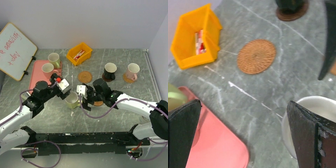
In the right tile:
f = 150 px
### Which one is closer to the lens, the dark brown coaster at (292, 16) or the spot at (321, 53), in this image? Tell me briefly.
That would be the spot at (321, 53).

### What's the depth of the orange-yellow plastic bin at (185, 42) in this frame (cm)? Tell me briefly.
It's roughly 47.9 cm from the lens.

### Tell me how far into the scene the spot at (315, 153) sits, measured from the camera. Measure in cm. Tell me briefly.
Its depth is about 8.5 cm.

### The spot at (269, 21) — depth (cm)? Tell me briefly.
Depth: 43.5 cm.

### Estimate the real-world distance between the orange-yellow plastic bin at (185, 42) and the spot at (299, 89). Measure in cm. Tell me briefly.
I'd say 38.0 cm.

